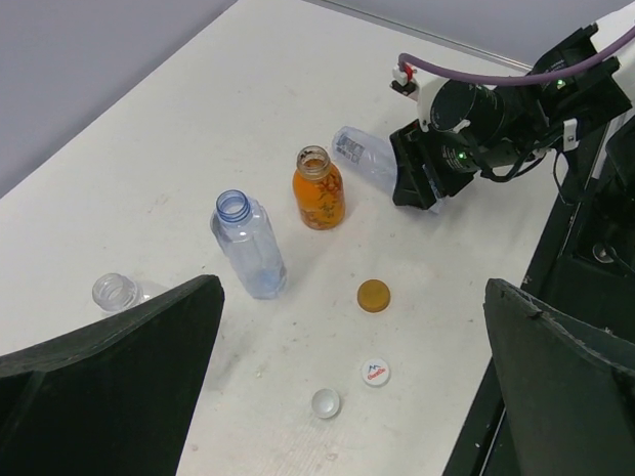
### What is the projected distance from the fingertips to the squat orange bottle located at (316,181) along the approach direction in cm?
30.0 cm or so.

### Could you tell me how far to the left or right the cap located at (374,294) is from the fingers in cm?
About 1.1 cm to the right.

### Relative to the gripper, how far over to the left or right is the squat orange bottle located at (316,181) in cm?
It's 5.8 cm to the left.

### By how much should the gripper move forward to bring its tips level with the cap located at (374,294) in cm?
Still 20.9 cm.

